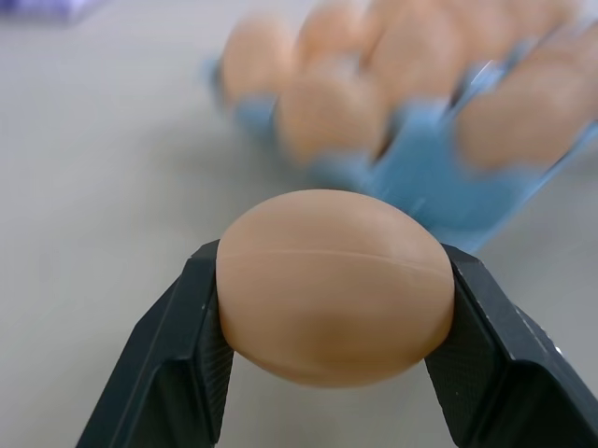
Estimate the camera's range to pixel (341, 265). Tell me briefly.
Looks like 6.7 cm.
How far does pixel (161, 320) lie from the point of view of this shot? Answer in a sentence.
That's 6.5 cm.
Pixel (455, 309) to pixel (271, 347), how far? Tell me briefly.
roughly 3.6 cm
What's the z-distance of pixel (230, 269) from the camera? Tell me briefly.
Somewhere near 7.2 cm.
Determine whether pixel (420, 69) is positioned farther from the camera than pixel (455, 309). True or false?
true
